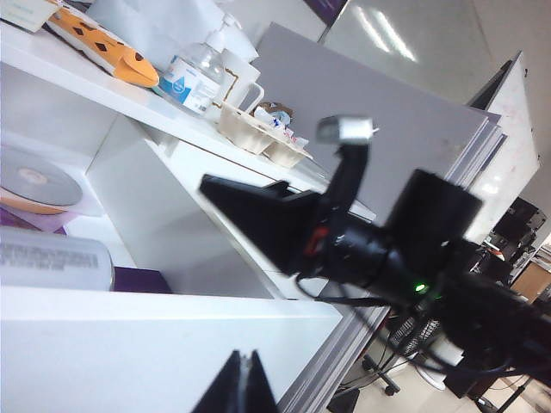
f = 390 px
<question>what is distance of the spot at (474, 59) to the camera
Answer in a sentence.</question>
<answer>In camera coordinates, the spot at (474, 59) has a depth of 2.07 m.</answer>
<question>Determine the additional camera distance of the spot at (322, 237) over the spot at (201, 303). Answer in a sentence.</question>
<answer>The camera's distance to the spot at (322, 237) is greater than its distance to the spot at (201, 303) by 0.05 m.</answer>
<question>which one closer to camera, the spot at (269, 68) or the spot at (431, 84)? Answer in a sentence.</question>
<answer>When the spot at (269, 68) and the spot at (431, 84) are compared by distance to the camera, the closer is the spot at (269, 68).</answer>
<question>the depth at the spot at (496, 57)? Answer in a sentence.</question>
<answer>The spot at (496, 57) lies at roughly 2.17 m from the camera.</answer>
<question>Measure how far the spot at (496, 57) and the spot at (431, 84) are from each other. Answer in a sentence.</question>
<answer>A string stretched from the spot at (496, 57) to the spot at (431, 84) would measure 0.52 m.</answer>
